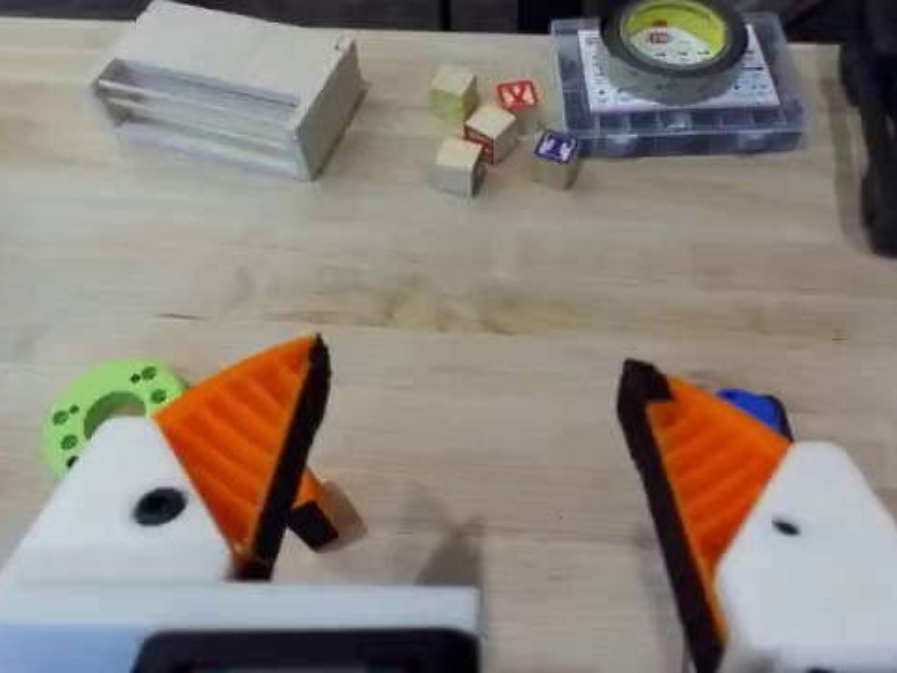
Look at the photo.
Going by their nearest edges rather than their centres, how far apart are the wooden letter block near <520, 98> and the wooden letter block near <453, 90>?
1.8 cm.

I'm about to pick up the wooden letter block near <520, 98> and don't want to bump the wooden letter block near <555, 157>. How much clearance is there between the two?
3.1 cm.

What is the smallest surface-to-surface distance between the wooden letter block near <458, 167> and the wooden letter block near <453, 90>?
4.9 cm.

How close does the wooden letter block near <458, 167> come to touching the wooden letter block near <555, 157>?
3.4 cm.

